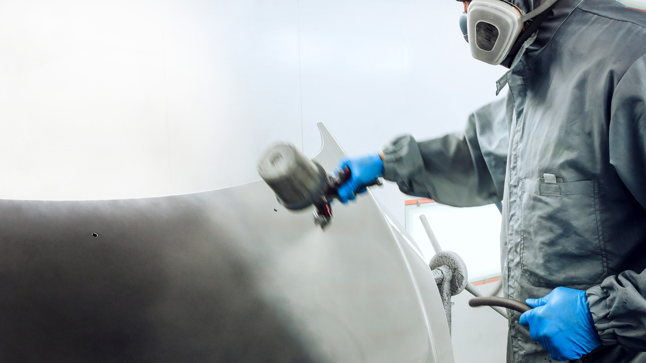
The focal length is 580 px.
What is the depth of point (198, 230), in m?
1.133
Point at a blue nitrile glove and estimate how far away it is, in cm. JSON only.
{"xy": [562, 324], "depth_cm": 92.2}
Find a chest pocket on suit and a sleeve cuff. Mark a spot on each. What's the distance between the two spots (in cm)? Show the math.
Chest pocket on suit: pixel (561, 233), depth ~ 97.1 cm
Sleeve cuff: pixel (601, 313), depth ~ 90.7 cm
Gap in the image plane ~ 13.1 cm
Depth gap = 97.1 - 90.7 = 6.4 cm
Distance = sqrt(gap in the image plane**2 + depth gap**2) = sqrt(13.1**2 + 6.4**2) = 14.6 cm
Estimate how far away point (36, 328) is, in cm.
102.9
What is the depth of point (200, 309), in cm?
112.7
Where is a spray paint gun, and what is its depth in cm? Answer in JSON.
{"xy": [302, 180], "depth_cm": 101.3}
